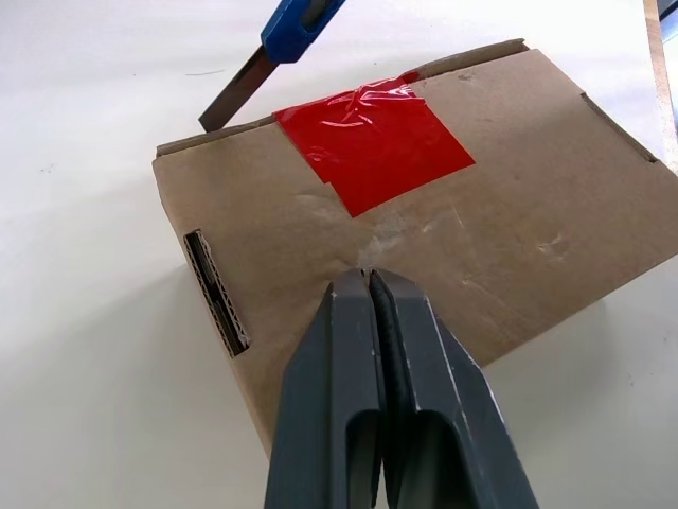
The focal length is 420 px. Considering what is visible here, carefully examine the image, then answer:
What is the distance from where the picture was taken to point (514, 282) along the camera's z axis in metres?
0.11

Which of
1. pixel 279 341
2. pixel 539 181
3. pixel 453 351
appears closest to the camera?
pixel 453 351

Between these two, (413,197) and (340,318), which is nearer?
(340,318)

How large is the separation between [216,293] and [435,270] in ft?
0.18

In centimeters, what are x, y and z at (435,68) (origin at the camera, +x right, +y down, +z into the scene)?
(3.5, -6.8, 15.1)

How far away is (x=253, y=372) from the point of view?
0.306 feet

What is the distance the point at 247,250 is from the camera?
0.355 feet

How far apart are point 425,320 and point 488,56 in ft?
0.42

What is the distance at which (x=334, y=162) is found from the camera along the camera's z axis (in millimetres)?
126

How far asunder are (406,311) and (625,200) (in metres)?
0.10

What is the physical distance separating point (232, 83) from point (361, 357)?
0.10 metres

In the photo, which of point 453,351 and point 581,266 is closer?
point 453,351

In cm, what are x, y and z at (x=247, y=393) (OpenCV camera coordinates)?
(-2.0, 3.1, 9.2)

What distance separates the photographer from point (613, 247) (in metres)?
0.12

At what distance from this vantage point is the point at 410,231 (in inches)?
4.56

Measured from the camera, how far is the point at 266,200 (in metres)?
0.12

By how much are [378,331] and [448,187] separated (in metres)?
0.06

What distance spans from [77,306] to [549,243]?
0.539 feet

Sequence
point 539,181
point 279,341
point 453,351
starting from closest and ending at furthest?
point 453,351
point 279,341
point 539,181

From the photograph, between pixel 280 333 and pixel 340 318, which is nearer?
pixel 340 318

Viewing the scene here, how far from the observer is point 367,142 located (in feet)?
0.43

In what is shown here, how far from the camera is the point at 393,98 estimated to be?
0.467 feet

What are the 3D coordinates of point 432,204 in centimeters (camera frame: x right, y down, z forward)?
(2.7, -1.5, 12.1)
